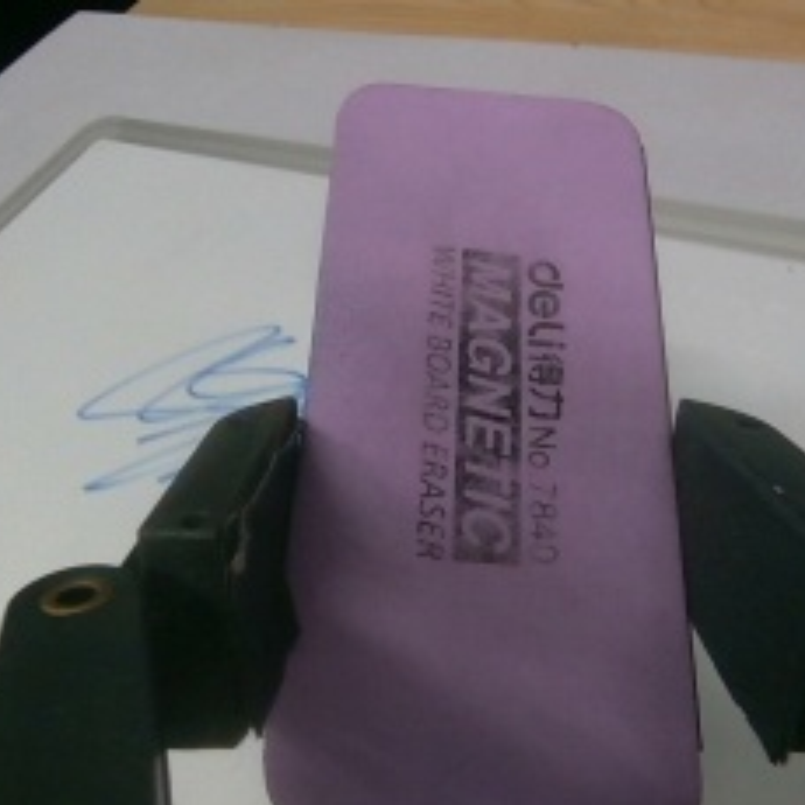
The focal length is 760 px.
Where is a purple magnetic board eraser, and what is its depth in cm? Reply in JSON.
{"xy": [484, 715], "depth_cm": 8.3}
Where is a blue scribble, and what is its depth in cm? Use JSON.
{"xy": [222, 376], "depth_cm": 28.1}
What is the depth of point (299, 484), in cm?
9.2
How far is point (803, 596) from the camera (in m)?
0.070
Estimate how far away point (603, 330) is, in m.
0.099
